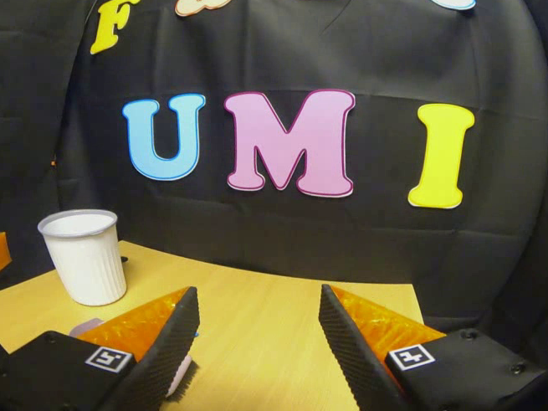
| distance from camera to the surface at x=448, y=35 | 457 mm |
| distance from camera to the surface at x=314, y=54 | 594 mm |
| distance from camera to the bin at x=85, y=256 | 489 mm |
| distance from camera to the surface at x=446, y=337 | 74 mm |
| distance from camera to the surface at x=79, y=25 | 671 mm |
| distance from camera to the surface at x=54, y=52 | 632 mm |
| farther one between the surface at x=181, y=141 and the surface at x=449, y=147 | The surface at x=181, y=141 |
